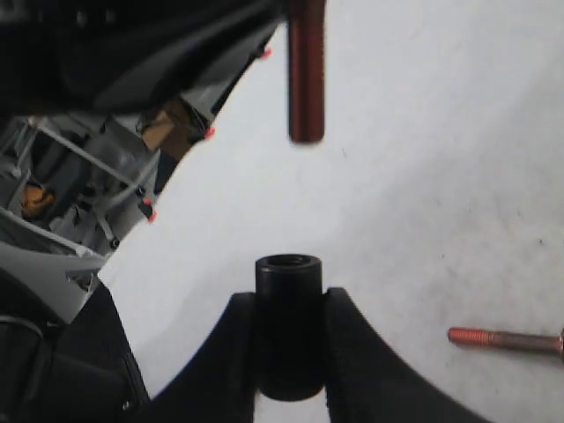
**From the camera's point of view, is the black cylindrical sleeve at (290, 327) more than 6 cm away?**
yes

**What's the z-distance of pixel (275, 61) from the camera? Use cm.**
65.4 cm

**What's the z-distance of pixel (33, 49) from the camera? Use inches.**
4.9 in

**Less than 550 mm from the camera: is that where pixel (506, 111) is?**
yes

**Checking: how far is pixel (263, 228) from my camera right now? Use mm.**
435 mm

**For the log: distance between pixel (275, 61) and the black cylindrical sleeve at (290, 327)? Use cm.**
59.5 cm

